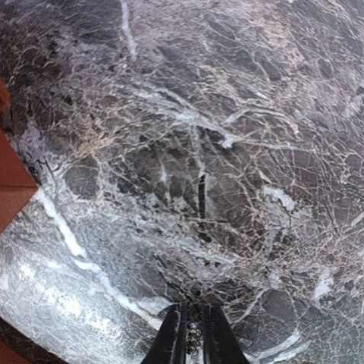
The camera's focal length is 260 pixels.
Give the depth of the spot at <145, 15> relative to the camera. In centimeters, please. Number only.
10.5

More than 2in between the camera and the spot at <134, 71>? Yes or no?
Yes.

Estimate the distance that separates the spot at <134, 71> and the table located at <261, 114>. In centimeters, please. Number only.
5.7

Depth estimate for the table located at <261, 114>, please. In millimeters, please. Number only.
102

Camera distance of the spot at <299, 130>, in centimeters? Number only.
10.2

